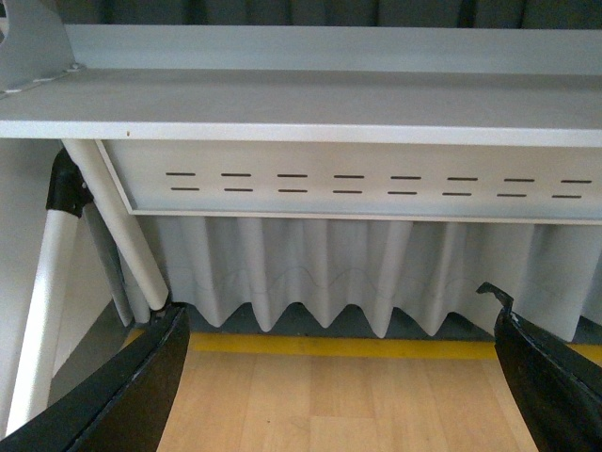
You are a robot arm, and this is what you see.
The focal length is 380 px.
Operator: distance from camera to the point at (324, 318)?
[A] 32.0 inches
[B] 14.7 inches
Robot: A
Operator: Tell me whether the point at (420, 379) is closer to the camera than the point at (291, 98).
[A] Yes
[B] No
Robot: B
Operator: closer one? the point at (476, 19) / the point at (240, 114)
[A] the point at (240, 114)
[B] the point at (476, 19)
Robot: A
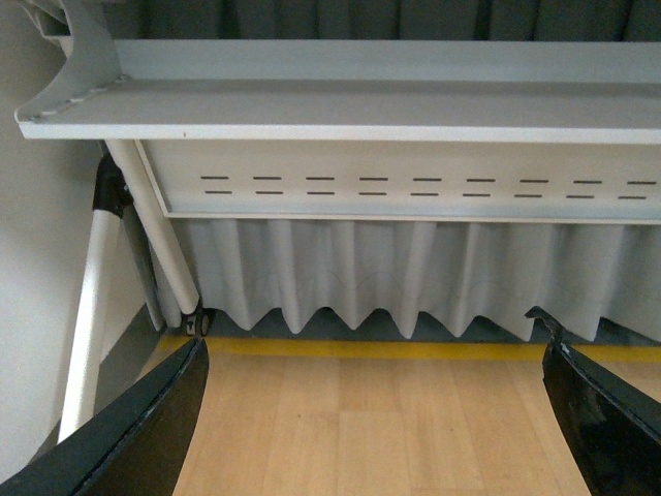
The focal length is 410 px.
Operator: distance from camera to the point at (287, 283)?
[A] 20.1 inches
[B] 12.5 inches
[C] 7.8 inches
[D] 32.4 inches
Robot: D
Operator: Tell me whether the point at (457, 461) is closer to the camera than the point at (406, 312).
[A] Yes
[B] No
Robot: A
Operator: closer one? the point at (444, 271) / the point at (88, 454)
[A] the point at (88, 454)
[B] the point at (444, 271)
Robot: A
